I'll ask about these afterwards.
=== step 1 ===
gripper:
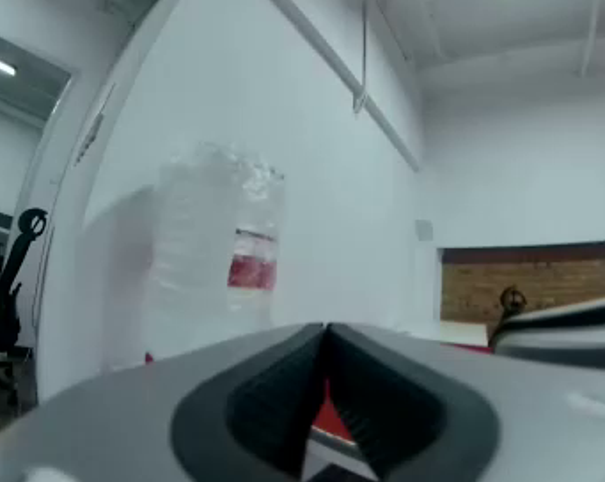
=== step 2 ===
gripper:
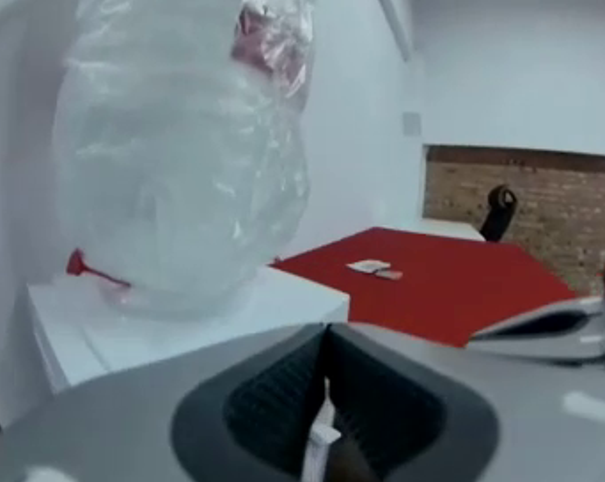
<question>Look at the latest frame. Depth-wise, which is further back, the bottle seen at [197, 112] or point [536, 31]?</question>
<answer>point [536, 31]</answer>
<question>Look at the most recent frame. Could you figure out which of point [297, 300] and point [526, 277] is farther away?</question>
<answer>point [526, 277]</answer>
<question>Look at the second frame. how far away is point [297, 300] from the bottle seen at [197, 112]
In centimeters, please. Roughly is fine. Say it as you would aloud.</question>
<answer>twenty-two centimetres</answer>
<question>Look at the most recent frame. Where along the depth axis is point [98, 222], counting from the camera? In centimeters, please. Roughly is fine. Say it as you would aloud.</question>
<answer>eighteen centimetres</answer>
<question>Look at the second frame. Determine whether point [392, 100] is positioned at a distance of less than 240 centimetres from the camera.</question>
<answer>yes</answer>
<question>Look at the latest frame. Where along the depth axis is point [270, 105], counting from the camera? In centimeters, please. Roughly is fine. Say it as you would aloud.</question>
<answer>twenty centimetres</answer>
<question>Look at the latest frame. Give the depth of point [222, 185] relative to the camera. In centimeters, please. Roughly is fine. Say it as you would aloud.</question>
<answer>nineteen centimetres</answer>
